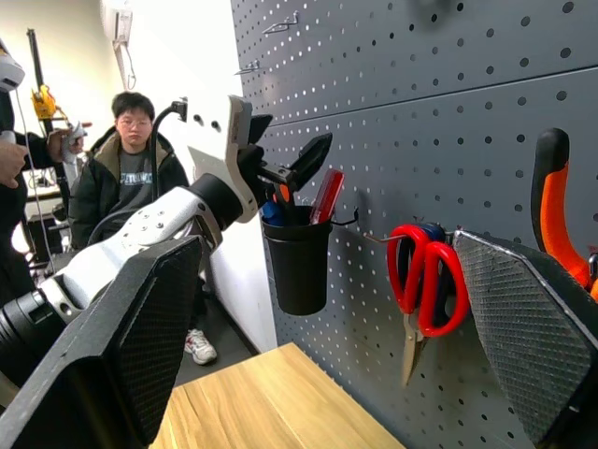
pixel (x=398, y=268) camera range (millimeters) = 319
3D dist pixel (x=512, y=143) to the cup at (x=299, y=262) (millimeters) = 238
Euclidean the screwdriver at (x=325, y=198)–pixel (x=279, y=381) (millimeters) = 335
